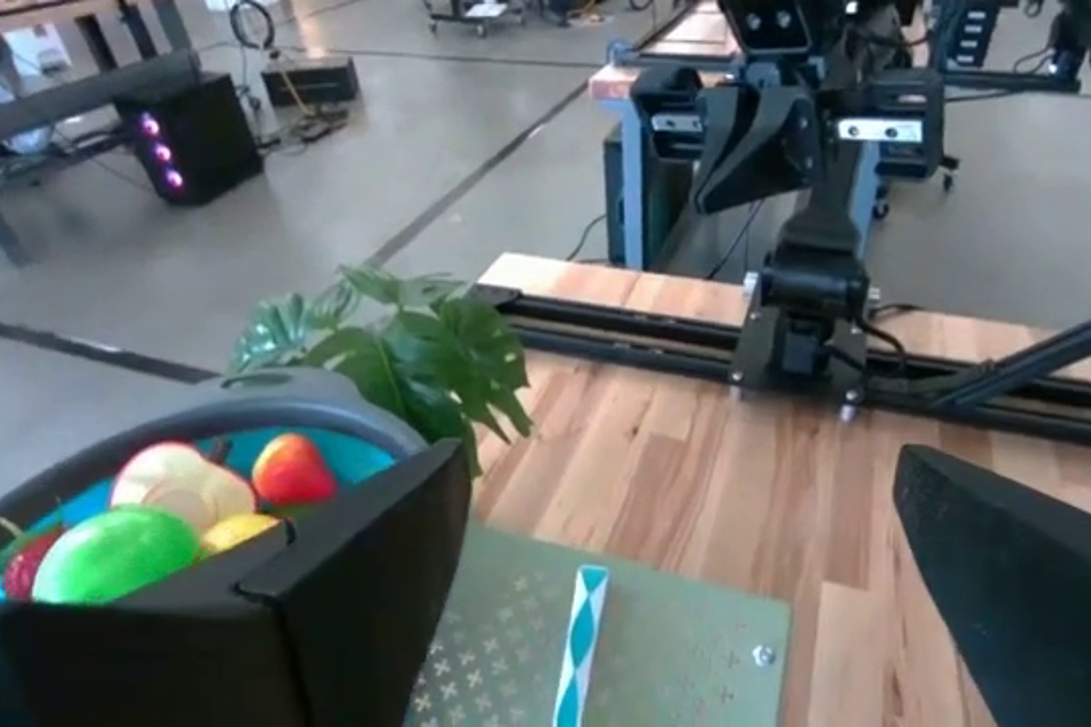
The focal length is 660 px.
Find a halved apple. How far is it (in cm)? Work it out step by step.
Position in the image: (172, 481)
Edges: (123, 466), (255, 509)
Span in the image = √((255 − 123)² + (509 − 466)²) = 139 px
True span ≈ 5.7 cm
Depth = focal length × true span / span in the image = 660 × 5.7 / 139 = 27.1 cm
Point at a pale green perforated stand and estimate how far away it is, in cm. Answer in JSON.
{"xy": [689, 659], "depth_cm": 28.3}
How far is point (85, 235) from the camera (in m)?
2.94
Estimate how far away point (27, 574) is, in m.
0.24
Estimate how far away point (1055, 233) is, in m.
2.63
